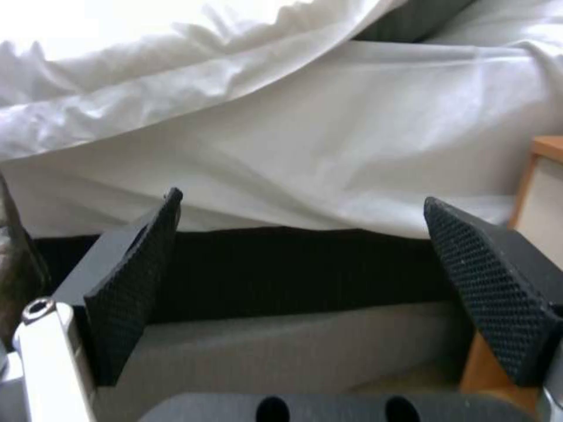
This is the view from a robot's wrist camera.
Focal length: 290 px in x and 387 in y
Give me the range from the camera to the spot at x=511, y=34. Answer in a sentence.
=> The estimated depth of the spot at x=511, y=34 from the camera is 42.9 cm.
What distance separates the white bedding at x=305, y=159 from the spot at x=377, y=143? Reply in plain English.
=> Straight-line distance, the white bedding at x=305, y=159 to the spot at x=377, y=143: 10.2 cm.
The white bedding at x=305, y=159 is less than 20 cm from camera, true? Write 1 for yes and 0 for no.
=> 0
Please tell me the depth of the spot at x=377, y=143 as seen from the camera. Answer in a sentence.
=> The spot at x=377, y=143 lies at roughly 38.7 cm from the camera.
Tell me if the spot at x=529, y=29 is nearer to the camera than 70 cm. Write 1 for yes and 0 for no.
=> 1
